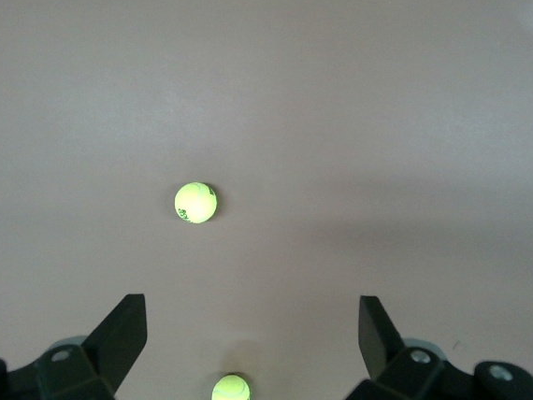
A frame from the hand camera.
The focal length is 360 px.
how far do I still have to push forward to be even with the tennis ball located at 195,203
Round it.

Around 42 cm.

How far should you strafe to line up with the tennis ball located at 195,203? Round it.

Left by 12 cm.

